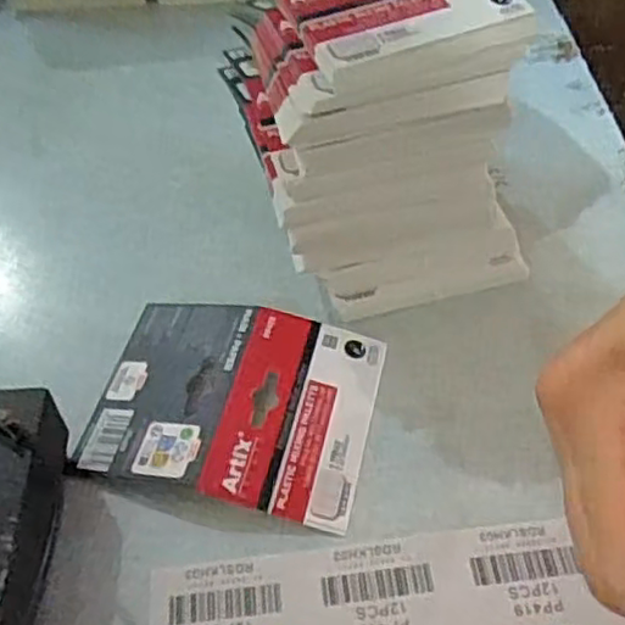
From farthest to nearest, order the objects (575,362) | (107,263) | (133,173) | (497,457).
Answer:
(133,173) > (107,263) > (497,457) > (575,362)

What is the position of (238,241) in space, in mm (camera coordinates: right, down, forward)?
(-42, -40, 446)

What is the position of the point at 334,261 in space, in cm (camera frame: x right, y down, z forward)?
(1.1, -2.5, 38.6)

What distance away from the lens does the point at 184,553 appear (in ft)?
1.083

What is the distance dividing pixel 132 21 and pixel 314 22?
0.321 m

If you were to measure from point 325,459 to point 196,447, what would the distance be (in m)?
0.057

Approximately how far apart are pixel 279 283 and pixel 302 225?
0.198 feet

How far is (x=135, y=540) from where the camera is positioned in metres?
0.334

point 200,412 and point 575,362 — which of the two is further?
point 200,412

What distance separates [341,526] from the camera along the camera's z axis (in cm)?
33.5

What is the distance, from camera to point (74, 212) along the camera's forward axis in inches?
18.64

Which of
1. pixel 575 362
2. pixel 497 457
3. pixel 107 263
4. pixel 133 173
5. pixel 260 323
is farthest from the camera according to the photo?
pixel 133 173

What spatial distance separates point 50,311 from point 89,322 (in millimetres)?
24

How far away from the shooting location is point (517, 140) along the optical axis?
19.05 inches

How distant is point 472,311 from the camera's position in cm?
41.2

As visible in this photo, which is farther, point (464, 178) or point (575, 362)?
point (464, 178)

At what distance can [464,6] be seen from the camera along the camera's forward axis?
354mm

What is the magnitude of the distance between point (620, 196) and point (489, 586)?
250mm

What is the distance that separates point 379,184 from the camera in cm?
36.6

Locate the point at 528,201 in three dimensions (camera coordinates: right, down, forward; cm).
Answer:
(12.4, -6.4, 45.6)

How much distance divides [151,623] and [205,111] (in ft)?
1.088

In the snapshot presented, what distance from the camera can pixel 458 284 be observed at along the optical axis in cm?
41.2

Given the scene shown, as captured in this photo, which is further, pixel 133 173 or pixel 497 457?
pixel 133 173
